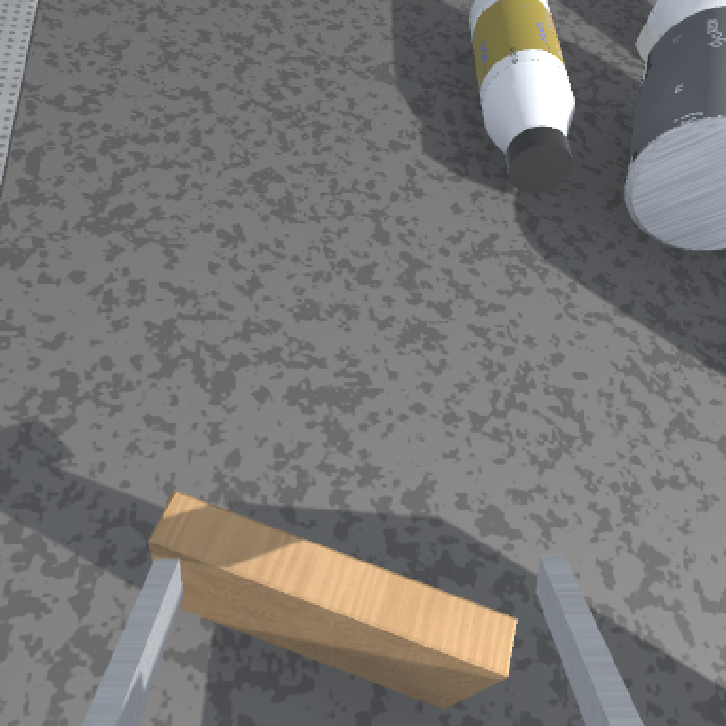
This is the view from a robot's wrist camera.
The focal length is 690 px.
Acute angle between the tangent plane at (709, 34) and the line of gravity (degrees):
56
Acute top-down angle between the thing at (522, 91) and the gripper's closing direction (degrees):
89
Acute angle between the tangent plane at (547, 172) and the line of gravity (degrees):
0
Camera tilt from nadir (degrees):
35
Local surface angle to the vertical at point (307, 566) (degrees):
90
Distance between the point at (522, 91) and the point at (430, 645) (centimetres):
26.8
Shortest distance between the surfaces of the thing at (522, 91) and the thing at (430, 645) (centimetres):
21.9
